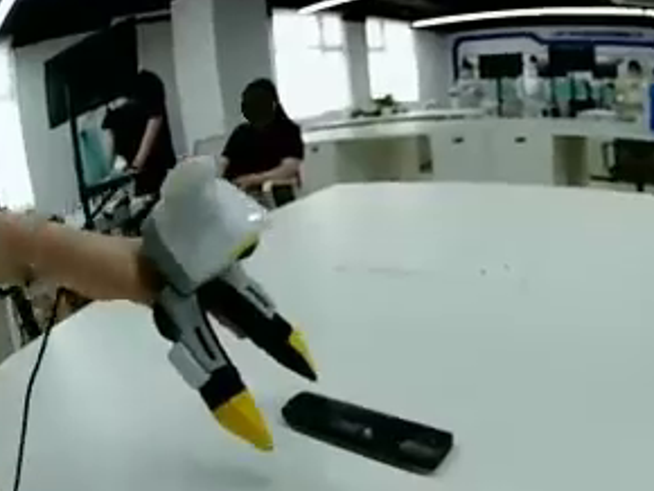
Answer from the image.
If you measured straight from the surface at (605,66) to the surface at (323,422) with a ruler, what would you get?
approx. 534.1 centimetres
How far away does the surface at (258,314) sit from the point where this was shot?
approx. 38.2 centimetres
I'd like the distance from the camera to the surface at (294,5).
approx. 467.3 centimetres
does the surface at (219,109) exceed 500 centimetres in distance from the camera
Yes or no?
no
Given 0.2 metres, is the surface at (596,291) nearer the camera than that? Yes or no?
no
